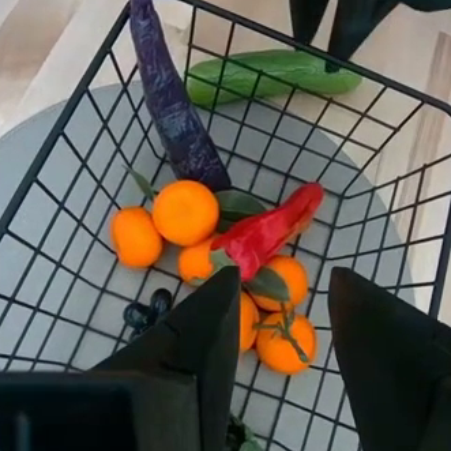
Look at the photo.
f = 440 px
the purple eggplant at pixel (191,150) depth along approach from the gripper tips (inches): 9
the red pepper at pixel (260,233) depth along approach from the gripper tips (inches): 7
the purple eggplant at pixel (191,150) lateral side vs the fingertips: left
